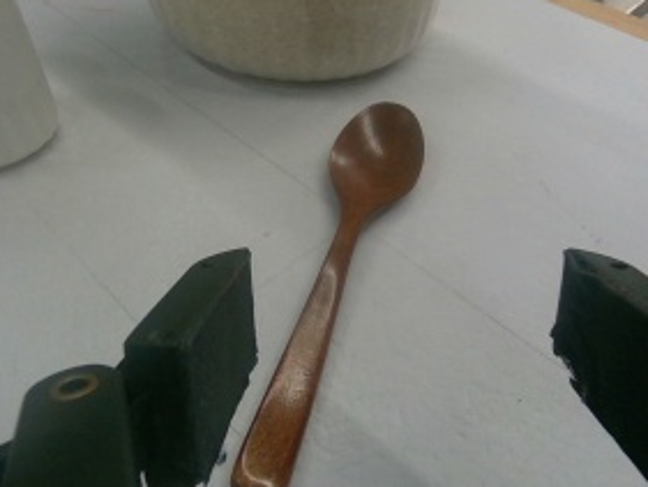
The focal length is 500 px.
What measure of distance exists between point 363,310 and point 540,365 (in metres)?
0.066

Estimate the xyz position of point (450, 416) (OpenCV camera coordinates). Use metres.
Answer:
(0.041, 0.056, 0.158)

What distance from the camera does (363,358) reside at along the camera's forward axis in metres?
0.171

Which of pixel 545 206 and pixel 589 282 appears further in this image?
pixel 545 206

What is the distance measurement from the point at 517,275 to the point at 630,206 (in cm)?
8.1

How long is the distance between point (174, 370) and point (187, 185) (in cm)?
16.6

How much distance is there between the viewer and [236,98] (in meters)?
0.275

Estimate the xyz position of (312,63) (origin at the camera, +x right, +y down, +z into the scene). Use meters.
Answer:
(-0.005, -0.092, 0.259)

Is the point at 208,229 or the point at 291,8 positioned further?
the point at 291,8

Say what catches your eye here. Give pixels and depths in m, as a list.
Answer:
- spoon (335,280): 0.184 m

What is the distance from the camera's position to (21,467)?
0.181ft

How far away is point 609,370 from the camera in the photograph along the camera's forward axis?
7.9 centimetres

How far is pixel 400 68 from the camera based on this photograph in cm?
30.5

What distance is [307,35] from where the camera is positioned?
0.246 meters

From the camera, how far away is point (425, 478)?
0.474 ft

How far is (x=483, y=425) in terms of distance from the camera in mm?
156

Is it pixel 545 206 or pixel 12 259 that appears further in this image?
pixel 545 206

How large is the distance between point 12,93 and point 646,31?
0.464 meters
